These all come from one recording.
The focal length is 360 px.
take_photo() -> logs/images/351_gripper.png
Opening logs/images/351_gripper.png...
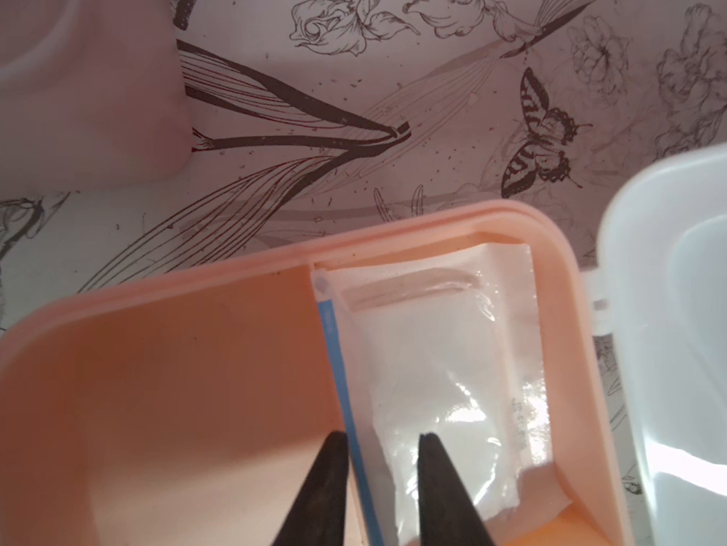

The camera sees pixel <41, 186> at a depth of 0.182 meters.
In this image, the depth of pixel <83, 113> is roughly 0.115 meters.
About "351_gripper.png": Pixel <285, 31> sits 0.216 meters from the camera.
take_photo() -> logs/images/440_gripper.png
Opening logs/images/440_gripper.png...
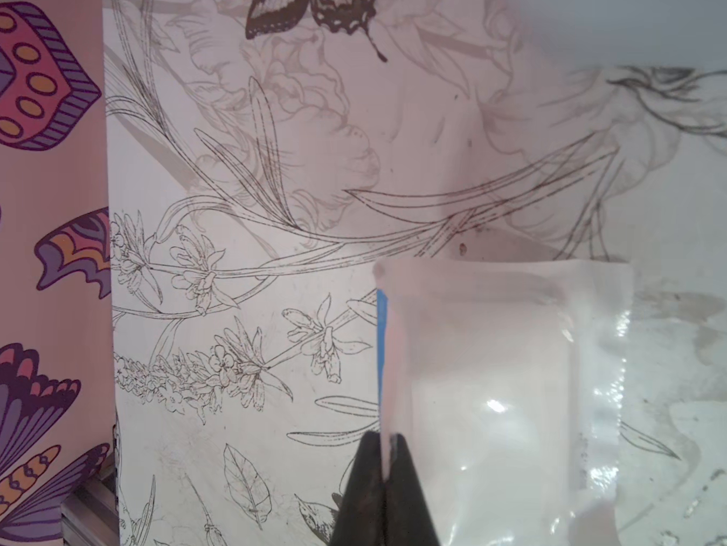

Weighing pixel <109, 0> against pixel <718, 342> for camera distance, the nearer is pixel <718, 342>.
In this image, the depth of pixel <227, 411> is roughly 0.217 meters.
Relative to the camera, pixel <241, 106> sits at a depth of 0.163 meters.
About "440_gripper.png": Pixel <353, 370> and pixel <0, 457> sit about 0.307 meters from each other.
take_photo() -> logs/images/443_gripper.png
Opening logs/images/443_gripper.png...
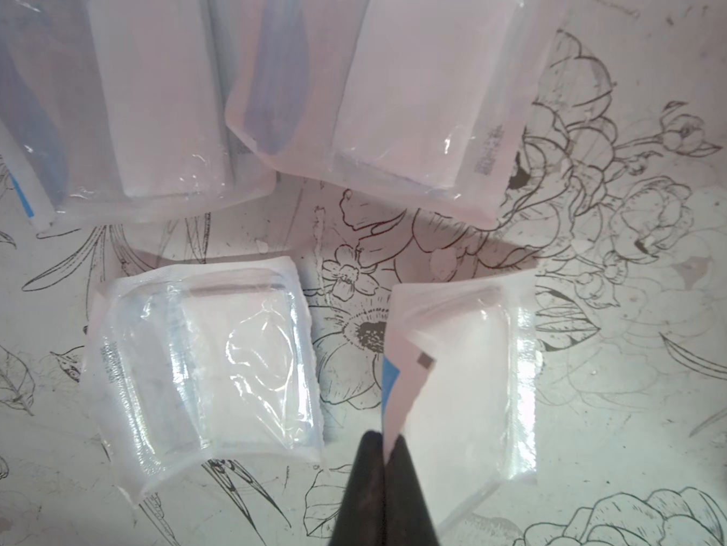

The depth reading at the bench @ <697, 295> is 0.139 meters.
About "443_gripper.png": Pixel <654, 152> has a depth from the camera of 0.127 meters.
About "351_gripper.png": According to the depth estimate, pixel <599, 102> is 0.258 meters from the camera.
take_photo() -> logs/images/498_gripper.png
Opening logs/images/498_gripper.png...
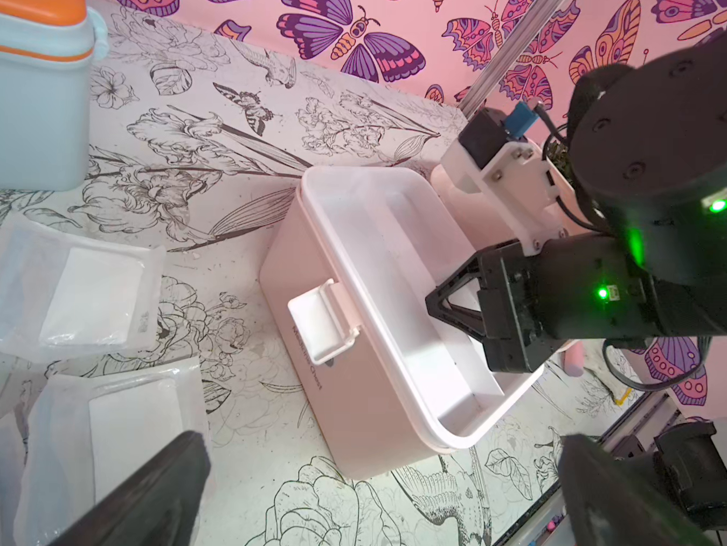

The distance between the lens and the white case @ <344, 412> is 0.291 meters.
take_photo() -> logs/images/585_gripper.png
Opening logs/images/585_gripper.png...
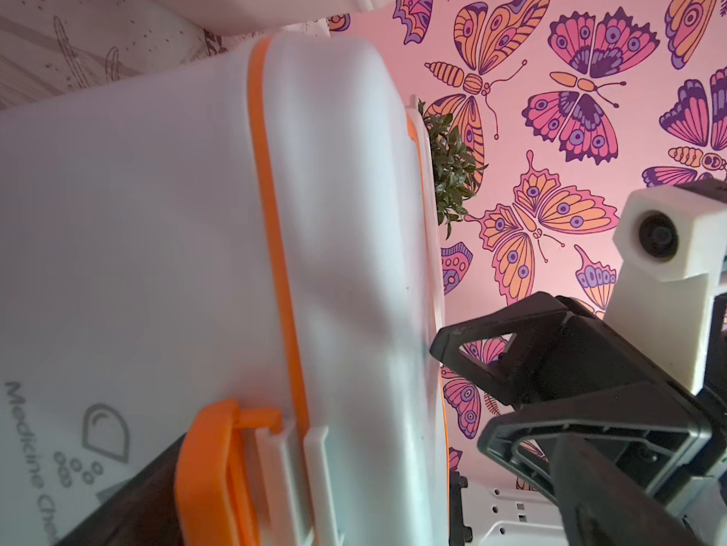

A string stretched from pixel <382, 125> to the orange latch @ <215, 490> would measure 0.078 meters.
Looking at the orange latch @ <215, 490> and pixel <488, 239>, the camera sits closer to the orange latch @ <215, 490>.
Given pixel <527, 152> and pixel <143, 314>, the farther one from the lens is pixel <527, 152>.
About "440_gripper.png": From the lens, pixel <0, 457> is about 0.295 meters away.
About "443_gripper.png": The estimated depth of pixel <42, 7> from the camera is 0.139 meters.
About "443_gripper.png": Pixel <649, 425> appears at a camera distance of 0.157 meters.
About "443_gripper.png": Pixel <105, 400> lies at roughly 0.174 meters from the camera.
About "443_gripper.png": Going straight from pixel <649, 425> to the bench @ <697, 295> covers 0.058 meters.
